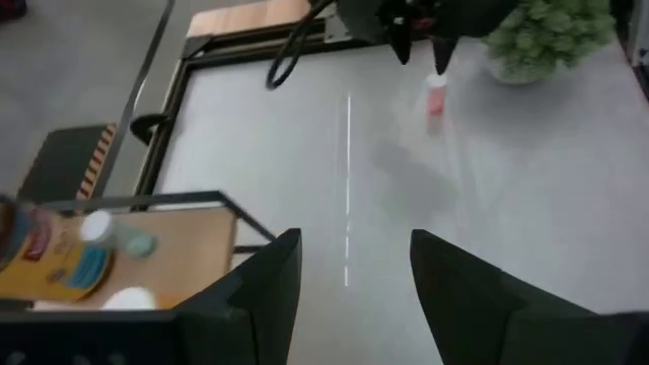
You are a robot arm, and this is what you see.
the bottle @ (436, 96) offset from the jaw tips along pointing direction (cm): 37
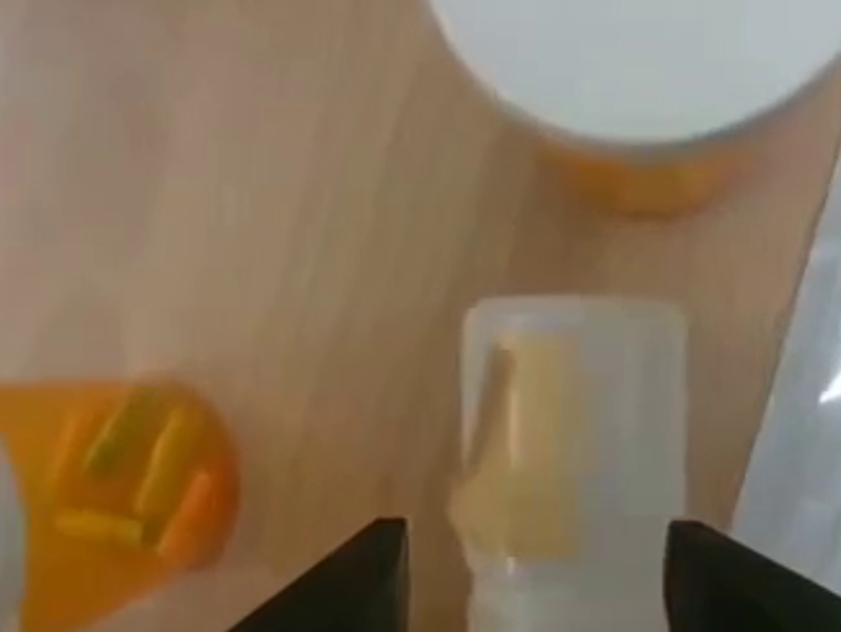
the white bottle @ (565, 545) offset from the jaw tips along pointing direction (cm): 2
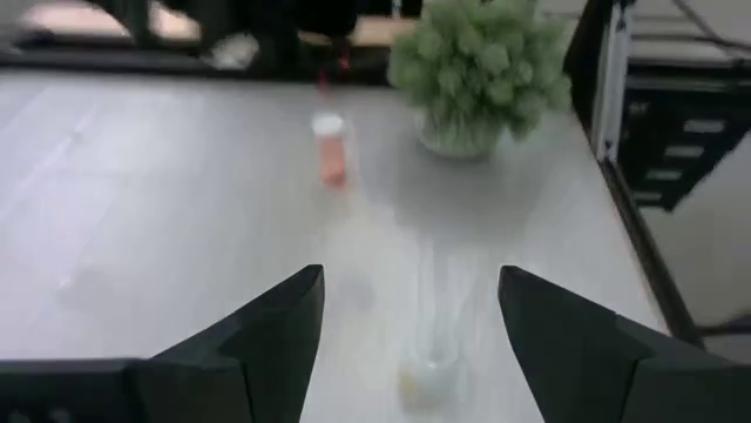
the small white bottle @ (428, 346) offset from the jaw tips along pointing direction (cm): 12
